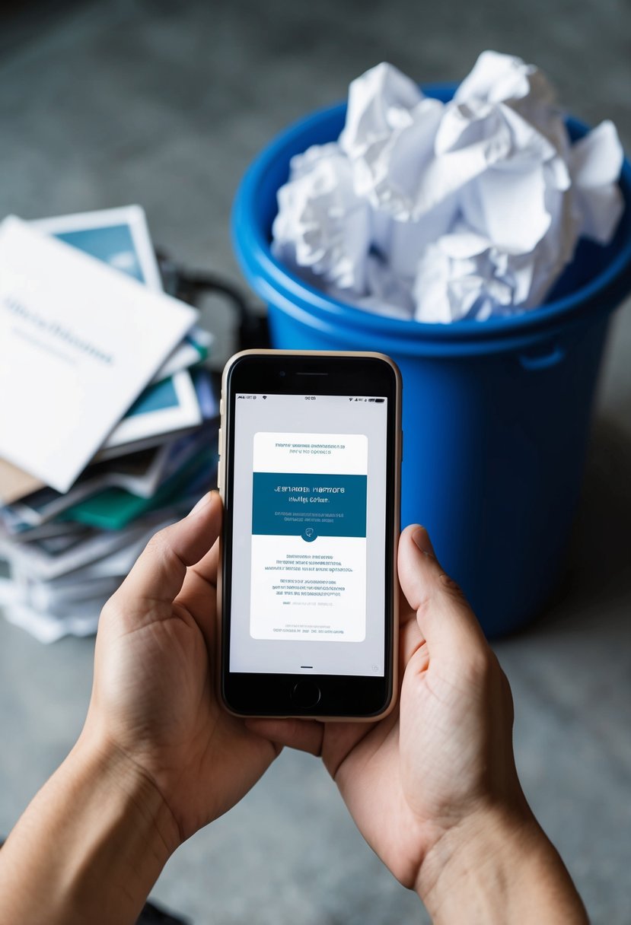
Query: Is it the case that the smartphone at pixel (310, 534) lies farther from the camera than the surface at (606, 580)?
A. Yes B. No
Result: B
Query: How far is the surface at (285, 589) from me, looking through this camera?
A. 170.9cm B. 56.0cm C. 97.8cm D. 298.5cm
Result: B
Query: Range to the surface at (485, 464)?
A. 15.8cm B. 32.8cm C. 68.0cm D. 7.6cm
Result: C
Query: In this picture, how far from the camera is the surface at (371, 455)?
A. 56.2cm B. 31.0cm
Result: A
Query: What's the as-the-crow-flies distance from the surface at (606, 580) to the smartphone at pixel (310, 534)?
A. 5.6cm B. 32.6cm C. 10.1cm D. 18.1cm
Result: B
